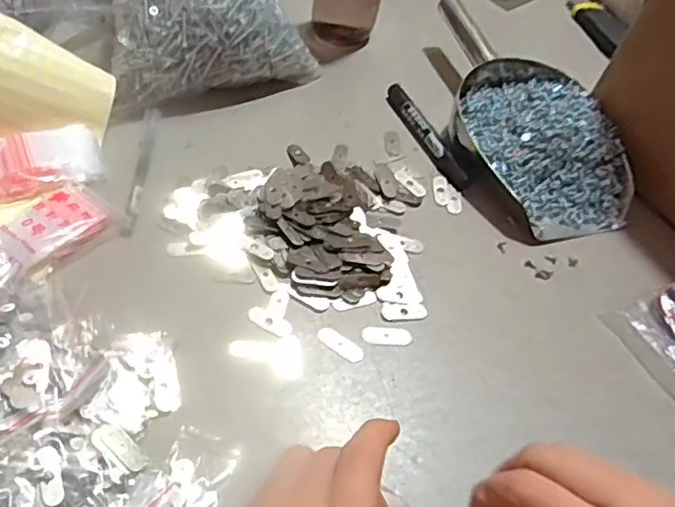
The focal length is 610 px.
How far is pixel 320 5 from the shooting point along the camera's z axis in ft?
2.093

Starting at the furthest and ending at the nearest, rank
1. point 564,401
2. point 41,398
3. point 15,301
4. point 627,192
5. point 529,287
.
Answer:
point 627,192 → point 529,287 → point 564,401 → point 15,301 → point 41,398

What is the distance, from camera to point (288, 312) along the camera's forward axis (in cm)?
42.9

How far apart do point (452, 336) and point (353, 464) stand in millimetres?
177

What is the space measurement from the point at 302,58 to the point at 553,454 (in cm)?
42.5

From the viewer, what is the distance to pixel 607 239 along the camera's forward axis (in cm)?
53.0

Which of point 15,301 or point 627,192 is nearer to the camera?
point 15,301

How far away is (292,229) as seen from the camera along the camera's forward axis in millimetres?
470

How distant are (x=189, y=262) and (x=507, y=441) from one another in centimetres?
24.6

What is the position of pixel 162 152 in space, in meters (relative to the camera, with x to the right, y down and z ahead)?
(-0.145, -0.084, 0.498)

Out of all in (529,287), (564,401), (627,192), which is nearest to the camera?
(564,401)

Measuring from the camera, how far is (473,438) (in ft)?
1.297

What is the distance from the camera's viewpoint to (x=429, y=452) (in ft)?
1.258

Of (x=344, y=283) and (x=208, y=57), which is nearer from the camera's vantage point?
(x=344, y=283)

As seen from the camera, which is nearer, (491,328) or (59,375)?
(59,375)

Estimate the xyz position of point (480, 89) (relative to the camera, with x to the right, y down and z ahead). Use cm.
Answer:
(12.5, -14.7, 58.8)

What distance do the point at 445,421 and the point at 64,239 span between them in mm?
289

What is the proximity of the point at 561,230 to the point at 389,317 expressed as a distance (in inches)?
7.09

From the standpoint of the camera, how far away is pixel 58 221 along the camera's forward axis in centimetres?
42.1

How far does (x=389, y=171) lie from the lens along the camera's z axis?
54.0cm

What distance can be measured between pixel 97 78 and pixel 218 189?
5.79 inches

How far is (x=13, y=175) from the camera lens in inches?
17.53

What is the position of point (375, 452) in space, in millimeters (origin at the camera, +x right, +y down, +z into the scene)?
(17, 96, 293)
